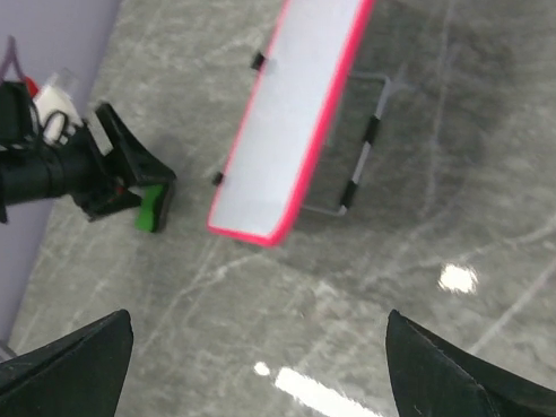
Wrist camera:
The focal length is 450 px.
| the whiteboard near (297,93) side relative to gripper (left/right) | right |
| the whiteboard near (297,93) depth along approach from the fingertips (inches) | 9 |
